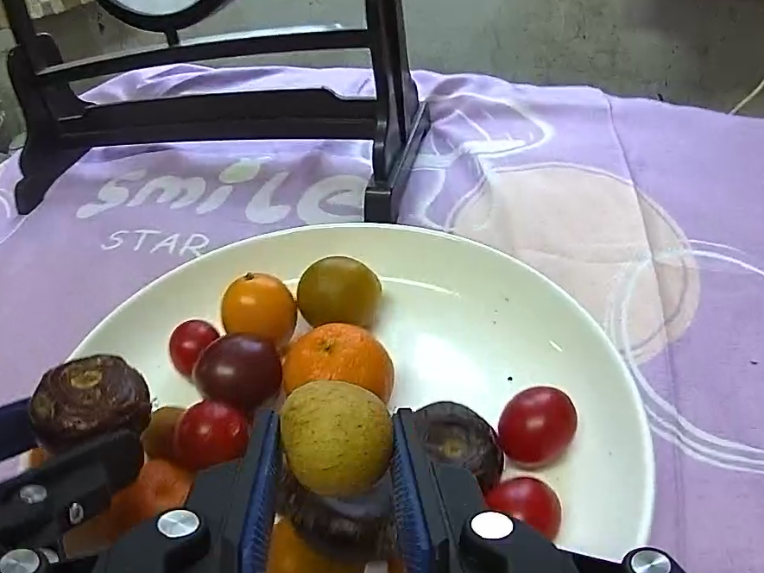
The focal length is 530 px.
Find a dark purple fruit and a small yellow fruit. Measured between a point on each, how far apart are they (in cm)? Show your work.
Dark purple fruit: pixel (239, 370), depth ~ 21.3 cm
Small yellow fruit: pixel (335, 428), depth ~ 10.8 cm
Difference across the image ~ 3.9 cm
Depth difference = 21.3 - 10.8 = 10.5 cm
Distance = sqrt(difference across the image**2 + depth difference**2) = sqrt(3.9**2 + 10.5**2) = 11.2 cm
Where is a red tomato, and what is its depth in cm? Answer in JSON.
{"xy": [537, 428], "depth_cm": 18.4}
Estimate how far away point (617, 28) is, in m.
0.764
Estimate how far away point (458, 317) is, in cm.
25.6
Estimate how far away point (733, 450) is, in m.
0.178
